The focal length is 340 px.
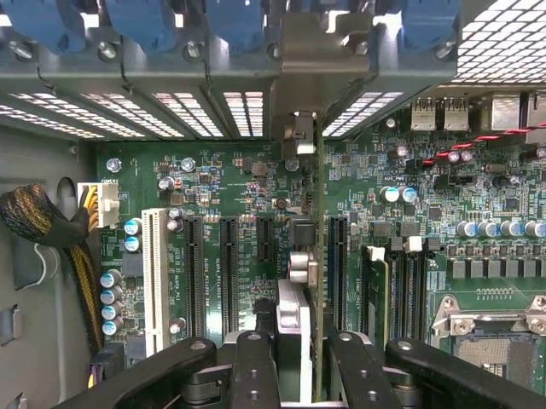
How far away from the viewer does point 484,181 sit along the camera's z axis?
0.193 metres

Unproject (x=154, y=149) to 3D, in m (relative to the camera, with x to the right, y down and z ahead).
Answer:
(-0.066, -0.033, 0.189)

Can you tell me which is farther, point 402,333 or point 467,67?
point 402,333

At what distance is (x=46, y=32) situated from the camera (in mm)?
71

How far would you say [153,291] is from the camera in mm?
183

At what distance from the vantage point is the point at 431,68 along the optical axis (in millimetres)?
82

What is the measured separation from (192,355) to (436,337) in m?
0.161

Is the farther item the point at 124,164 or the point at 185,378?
the point at 124,164

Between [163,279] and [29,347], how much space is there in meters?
0.065

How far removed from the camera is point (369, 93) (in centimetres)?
9.7

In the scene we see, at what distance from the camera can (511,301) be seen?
19.8 centimetres

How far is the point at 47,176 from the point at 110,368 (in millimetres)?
104

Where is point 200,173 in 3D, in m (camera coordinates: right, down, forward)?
(-0.040, -0.020, 0.190)

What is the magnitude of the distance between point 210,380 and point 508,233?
18.3cm

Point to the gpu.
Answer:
(317, 256)

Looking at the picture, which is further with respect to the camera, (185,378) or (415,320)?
(415,320)

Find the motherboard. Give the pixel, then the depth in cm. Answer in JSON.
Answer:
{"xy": [223, 188], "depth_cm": 19.1}

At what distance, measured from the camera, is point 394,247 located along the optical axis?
0.577 ft

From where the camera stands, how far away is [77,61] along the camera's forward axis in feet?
0.262
